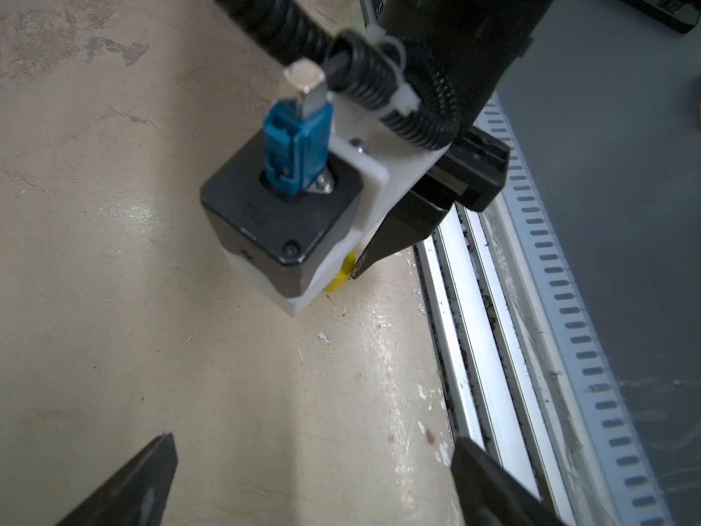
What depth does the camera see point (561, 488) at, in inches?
8.8 in.
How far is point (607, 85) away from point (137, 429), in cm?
56.3 cm.
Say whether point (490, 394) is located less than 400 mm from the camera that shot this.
Yes.
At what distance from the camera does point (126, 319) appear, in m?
0.189 m.
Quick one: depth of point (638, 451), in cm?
23.9 cm.
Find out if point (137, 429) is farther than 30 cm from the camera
No.
